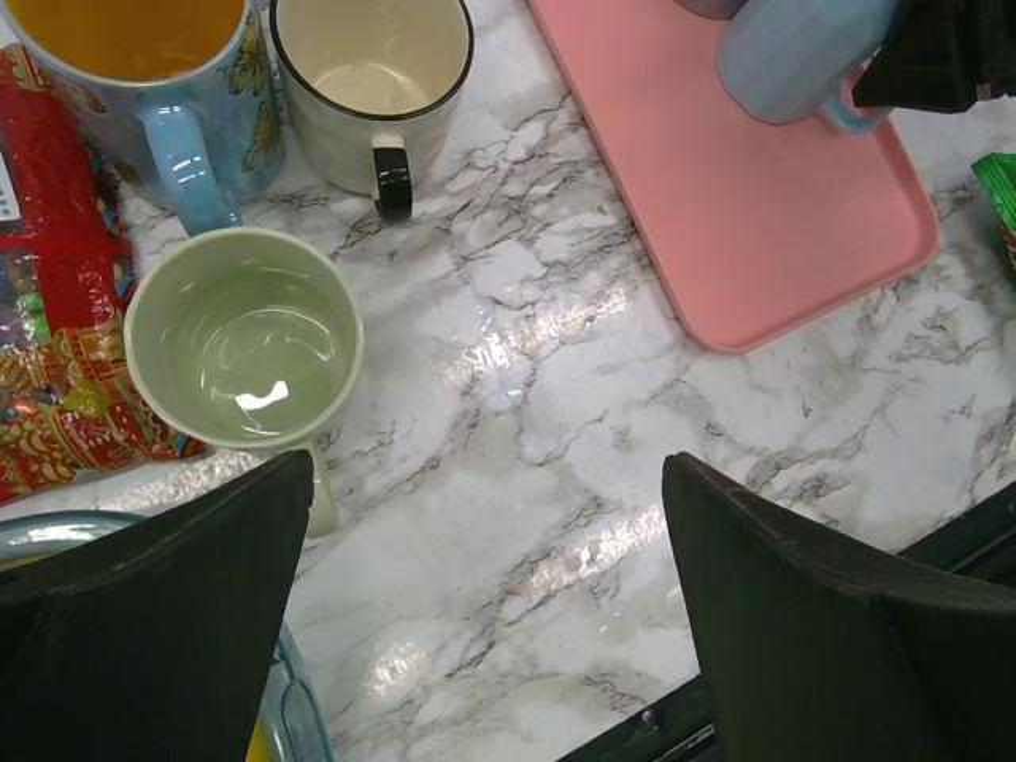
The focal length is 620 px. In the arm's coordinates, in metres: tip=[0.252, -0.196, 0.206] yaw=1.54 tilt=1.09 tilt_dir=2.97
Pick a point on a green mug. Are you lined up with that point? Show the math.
Green mug: at (243, 337)
Where the gripper would land if lowered vertically: (411, 493)
Gap right in the picture ≈ -0.089 m
Gap up in the picture ≈ 0.079 m
Picture right, in the arm's axes = (cos(yaw), sin(yaw)) = (cos(1.54), sin(1.54)) = (0.031, 1.000)
Picture up, in the arm's axes = (-sin(yaw), cos(yaw)) = (-1.000, 0.031)
Move = gap right × picture right + gap up × picture up = -0.089 × (0.031, 1.000) + 0.079 × (-1.000, 0.031) = (-0.082, -0.087) m
New position = tip + move = (0.252, -0.196) + (-0.082, -0.087) = (0.170, -0.283) m
Length of the move = √((-0.082)² + (-0.087)²) = 0.120 m
Lined up (within 0.02 m)? 0.120 ≥ 0.02, so no
